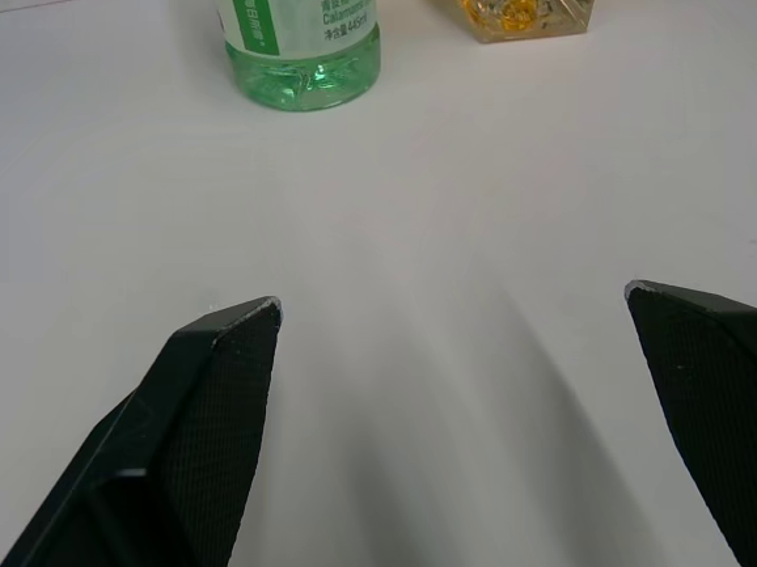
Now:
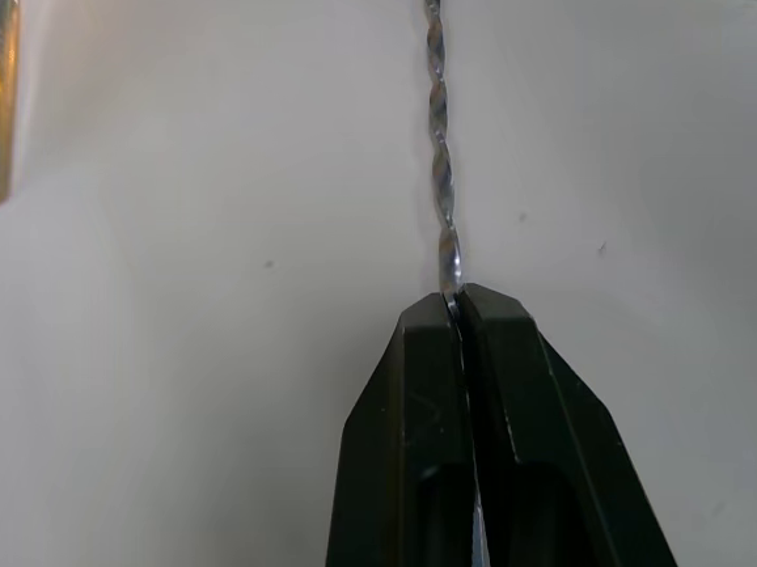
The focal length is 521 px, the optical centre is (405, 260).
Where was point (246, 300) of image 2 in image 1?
[739, 69]
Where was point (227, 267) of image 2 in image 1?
[719, 59]
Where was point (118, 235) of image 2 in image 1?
[643, 46]
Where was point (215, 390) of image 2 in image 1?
[745, 94]
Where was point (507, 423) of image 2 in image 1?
on the gripper
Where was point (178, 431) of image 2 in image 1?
[735, 104]
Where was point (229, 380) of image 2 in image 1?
[750, 91]
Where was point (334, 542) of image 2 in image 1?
on the gripper
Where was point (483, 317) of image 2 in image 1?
on the gripper
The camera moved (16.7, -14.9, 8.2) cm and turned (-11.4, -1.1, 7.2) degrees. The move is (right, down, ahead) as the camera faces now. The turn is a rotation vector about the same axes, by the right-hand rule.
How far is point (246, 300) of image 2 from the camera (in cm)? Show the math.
In image 1: (739, 69)
Lens distortion: small
Corrected for the turn = (739, 69) rotated by (11.4, 1.1, -7.2) degrees = (755, -112)
Parallax in x = 755 - 246 = 509 px
Pixels from centre = 755 - 405 = 350 px
Depth = (focal length · move right - pixels from centre · move ahead) / parallax = (521 · 16.7 - 350 · 8.2) / 509 = (8700.7 - 2870) / 509 = 5830.7 / 509 = 11.5 cm
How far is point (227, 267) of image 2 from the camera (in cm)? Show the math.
In image 1: (719, 59)
Lens distortion: small
Corrected for the turn = (719, 59) rotated by (11.4, 1.1, -7.2) degrees = (732, -121)
Parallax in x = 732 - 227 = 505 px
Pixels from centre = 732 - 405 = 327 px
Depth = (focal length · move right - pixels from centre · move ahead) / parallax = (521 · 16.7 - 327 · 8.2) / 505 = (8700.7 - 2681.4) / 505 = 6019.3 / 505 = 11.9 cm
